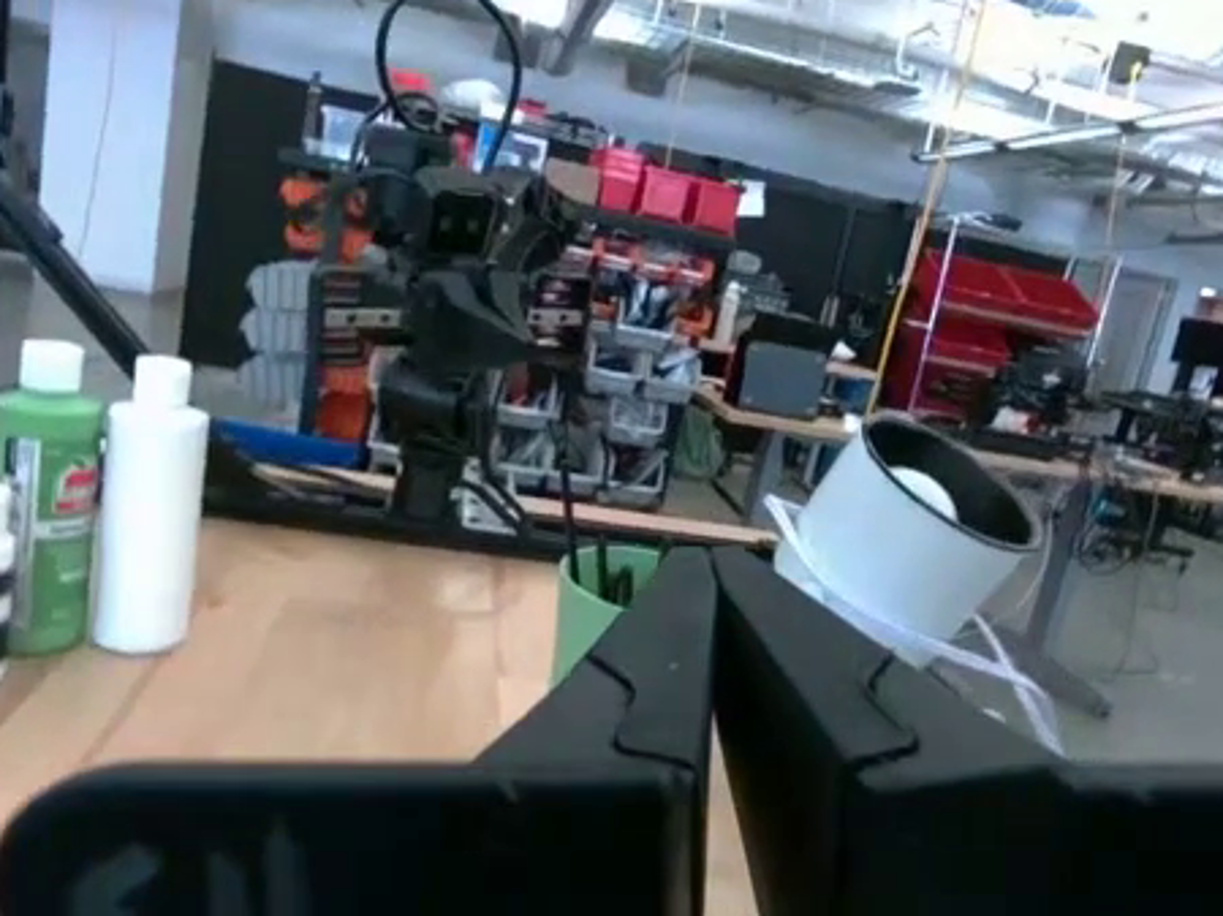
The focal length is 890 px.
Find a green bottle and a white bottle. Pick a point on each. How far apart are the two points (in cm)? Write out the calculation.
Green bottle: pixel (44, 417), depth ~ 44.0 cm
White bottle: pixel (158, 430), depth ~ 46.2 cm
Offset across the image ~ 4.7 cm
Depth offset = 46.2 - 44.0 = 2.2 cm
Total distance = sqrt(offset across the image**2 + depth offset**2) = sqrt(4.7**2 + 2.2**2) = 5.2 cm
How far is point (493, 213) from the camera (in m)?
0.54
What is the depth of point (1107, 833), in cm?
3.5
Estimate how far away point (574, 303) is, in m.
0.58
